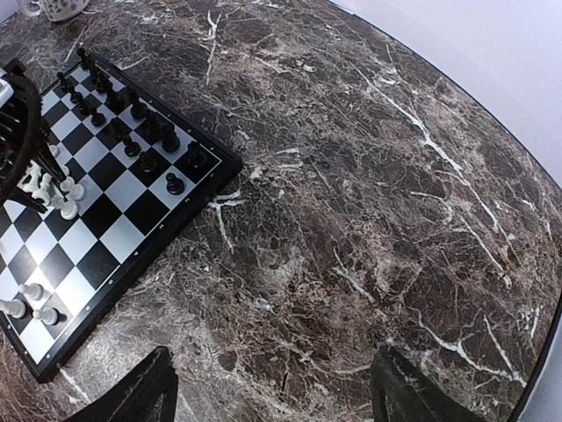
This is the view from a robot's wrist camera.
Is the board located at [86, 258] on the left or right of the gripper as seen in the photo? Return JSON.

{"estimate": "left"}

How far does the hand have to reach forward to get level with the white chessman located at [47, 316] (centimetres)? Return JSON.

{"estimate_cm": 7.6}

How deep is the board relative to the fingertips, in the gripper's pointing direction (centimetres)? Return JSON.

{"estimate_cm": 12.3}

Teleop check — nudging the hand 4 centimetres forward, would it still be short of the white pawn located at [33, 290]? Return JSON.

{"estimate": true}

